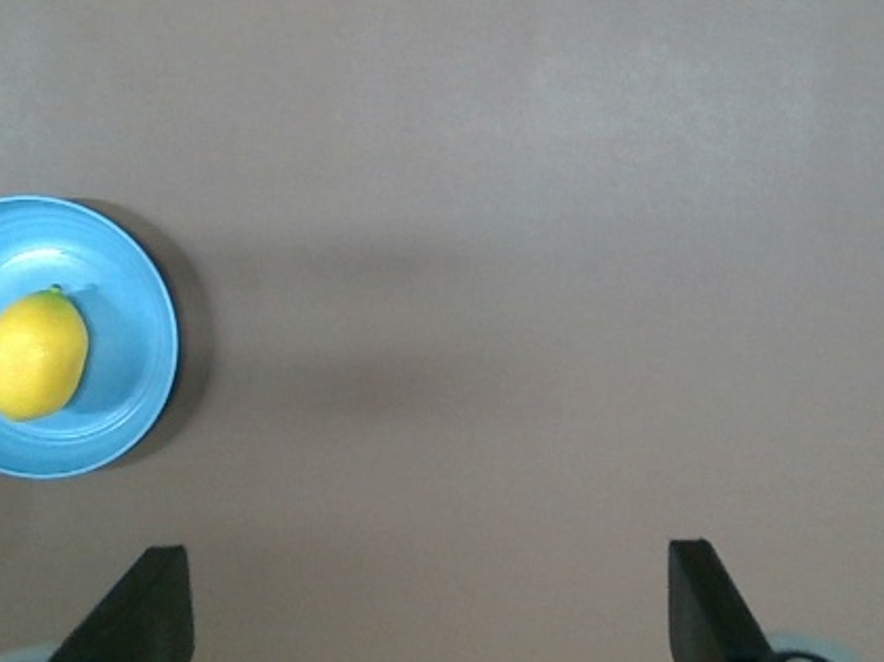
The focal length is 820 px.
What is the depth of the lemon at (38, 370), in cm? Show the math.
Real span: about 7.4 cm
Edges: (7, 308), (58, 409)
Span in pixels = sqrt((58 - 7)^2 + (409 - 308)^2) = 113 px
Depth = focal length * real span / span in pixels = 820 * 7.4 / 113 = 53.7 cm
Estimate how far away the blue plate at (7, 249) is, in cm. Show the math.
Real span: about 19.8 cm
Edges: (35, 196), (35, 478)
Span in pixels = 478 - 196 = 282 px
Depth = focal length * real span / span in pixels = 820 * 19.8 / 282 = 57.6 cm
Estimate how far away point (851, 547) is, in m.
0.588
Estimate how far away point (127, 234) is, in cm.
55.4
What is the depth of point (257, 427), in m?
0.587
